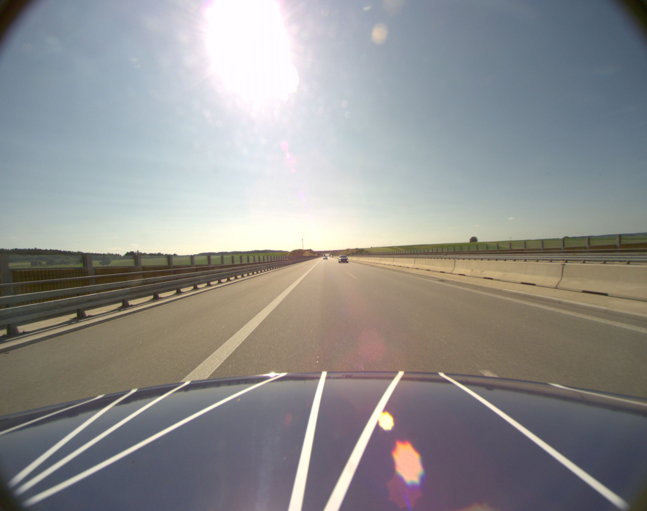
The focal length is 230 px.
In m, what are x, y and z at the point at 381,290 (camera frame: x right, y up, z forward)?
(2.53, -1.45, 10.21)

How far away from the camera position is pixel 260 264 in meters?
26.8

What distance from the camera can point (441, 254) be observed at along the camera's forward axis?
4135 cm

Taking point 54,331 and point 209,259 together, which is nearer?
point 54,331

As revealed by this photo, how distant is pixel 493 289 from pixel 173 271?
1455 centimetres

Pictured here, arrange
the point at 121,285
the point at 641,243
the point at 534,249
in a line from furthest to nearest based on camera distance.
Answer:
the point at 534,249 → the point at 641,243 → the point at 121,285

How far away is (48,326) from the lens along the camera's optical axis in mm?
5821

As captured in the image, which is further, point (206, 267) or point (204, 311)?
point (206, 267)

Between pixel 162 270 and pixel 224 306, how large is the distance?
16.6 feet

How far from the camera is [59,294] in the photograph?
659 centimetres

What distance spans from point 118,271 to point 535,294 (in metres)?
14.7

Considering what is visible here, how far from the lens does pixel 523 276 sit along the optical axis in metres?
8.68

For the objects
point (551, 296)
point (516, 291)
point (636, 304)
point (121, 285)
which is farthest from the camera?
point (121, 285)

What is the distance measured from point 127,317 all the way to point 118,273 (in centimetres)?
297

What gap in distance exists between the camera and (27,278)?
19.4 ft

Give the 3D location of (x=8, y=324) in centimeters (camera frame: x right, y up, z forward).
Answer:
(-631, -132, 453)

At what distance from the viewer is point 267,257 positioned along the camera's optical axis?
103 ft

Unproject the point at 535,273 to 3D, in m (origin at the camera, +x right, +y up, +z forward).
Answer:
(7.61, -0.56, 8.21)

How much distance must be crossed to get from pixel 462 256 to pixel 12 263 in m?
40.8

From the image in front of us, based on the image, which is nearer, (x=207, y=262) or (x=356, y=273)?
(x=207, y=262)

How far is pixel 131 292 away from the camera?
355 inches

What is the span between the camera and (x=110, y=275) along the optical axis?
817 centimetres

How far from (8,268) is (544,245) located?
3506 centimetres
